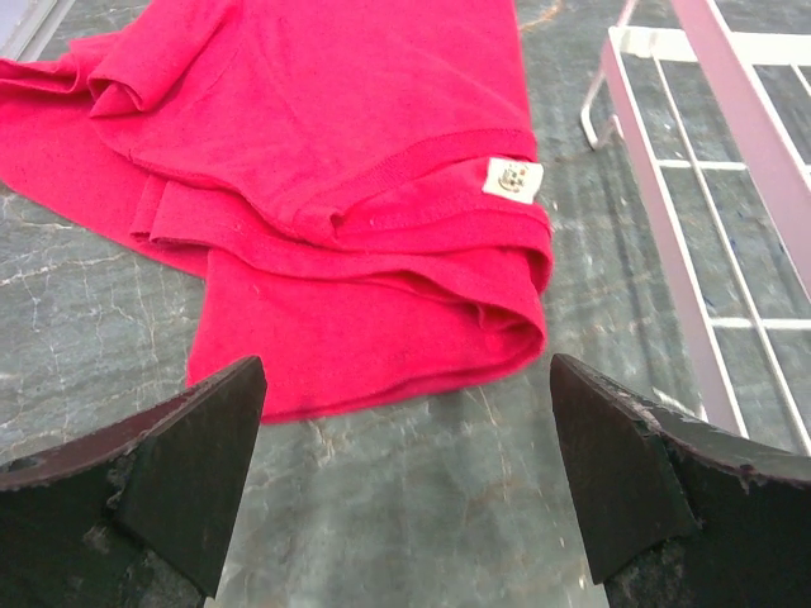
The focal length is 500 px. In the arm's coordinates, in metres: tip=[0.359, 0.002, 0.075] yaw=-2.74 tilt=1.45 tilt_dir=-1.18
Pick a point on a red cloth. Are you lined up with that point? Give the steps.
Red cloth: pixel (292, 151)
Where the gripper would land if lowered vertically: (400, 432)
Offset right in the image: about -0.058 m
Offset up in the image: about 0.144 m
Image right, in the arm's axes = (cos(yaw), sin(yaw)) = (cos(-2.74), sin(-2.74)) = (-0.920, -0.391)
Image up, in the arm's axes = (-sin(yaw), cos(yaw)) = (0.391, -0.920)
Move = offset right * image right + offset up * image up = -0.058 * (-0.920, -0.391) + 0.144 * (0.391, -0.920) = (0.110, -0.110) m
Goal = tip + move = (0.359, 0.002) + (0.110, -0.110) = (0.469, -0.108) m
Length of the move = sqrt(0.110^2 + (-0.110)^2) = 0.156 m
Lined up (within 0.02 m)? 0.156 >= 0.02, so no
